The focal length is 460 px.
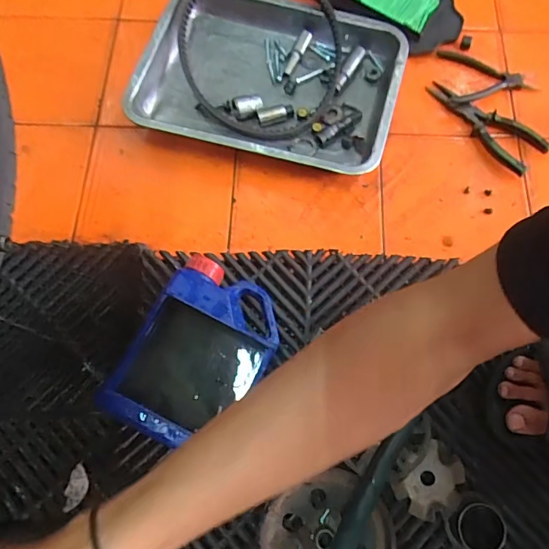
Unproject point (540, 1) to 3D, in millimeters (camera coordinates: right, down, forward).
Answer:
(479, -491, 791)

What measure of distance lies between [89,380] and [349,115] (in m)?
0.47

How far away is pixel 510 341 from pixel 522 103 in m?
0.53

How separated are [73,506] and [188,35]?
63.2 cm

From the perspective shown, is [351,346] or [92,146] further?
[92,146]

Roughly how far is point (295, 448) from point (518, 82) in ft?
2.09

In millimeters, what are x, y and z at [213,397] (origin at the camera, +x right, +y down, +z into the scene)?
(-65, 133, 511)

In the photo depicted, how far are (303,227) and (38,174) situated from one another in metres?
0.36

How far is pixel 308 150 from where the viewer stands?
2.079ft

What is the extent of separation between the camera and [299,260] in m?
0.58

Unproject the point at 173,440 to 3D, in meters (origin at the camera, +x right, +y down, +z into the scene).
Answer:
(-0.096, 0.160, 0.458)

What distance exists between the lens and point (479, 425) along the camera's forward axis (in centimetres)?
49.1

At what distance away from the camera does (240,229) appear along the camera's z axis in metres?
0.60

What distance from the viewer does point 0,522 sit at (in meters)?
0.50

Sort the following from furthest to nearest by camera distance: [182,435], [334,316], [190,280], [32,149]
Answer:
[32,149] > [334,316] > [190,280] > [182,435]

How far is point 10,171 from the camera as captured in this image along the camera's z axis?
0.53m

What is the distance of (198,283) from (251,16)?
1.442 ft

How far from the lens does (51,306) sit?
1.903 feet

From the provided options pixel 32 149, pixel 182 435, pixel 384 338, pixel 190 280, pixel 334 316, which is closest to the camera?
pixel 384 338

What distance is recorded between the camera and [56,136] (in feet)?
2.17

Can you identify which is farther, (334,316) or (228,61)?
(228,61)

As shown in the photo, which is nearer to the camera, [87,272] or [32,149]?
[87,272]

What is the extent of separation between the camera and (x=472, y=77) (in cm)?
64.1
